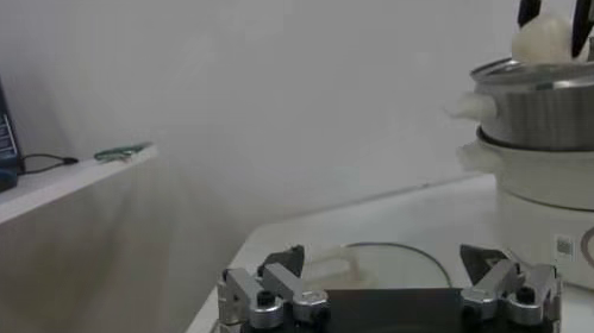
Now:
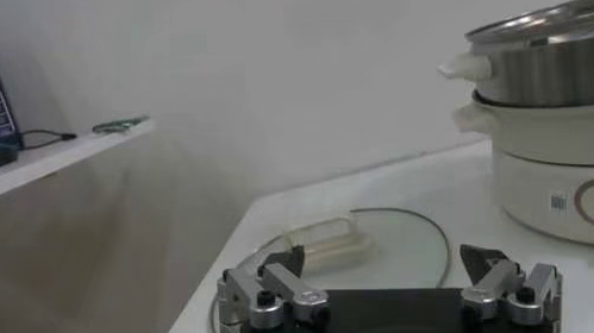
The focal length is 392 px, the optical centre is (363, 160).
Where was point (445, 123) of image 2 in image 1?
[448, 155]
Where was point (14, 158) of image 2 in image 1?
[15, 184]
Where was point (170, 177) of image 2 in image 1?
[170, 203]
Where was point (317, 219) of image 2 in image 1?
[317, 252]
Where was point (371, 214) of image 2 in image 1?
[373, 249]
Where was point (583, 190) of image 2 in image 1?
[590, 236]
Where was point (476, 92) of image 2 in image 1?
[481, 130]
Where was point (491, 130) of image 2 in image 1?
[495, 170]
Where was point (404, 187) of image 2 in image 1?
[406, 220]
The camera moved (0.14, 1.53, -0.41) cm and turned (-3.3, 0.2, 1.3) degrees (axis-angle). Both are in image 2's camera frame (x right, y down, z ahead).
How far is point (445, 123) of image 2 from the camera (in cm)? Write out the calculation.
Same point in image 1: (448, 155)
Lens distortion: small
Without the rotation = (448, 155) rotated by (3.3, -0.2, -1.3) degrees = (446, 130)
Disparity in y = 130 - 123 = 7 px, too small to triangulate
Depth ~ 75.3 cm
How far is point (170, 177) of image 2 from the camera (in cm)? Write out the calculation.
Same point in image 1: (170, 203)
Lens distortion: small
Without the rotation = (170, 203) rotated by (3.3, -0.2, -1.3) degrees = (170, 185)
Disparity in y = 185 - 177 = 8 px, too small to triangulate
Depth ~ 78.6 cm
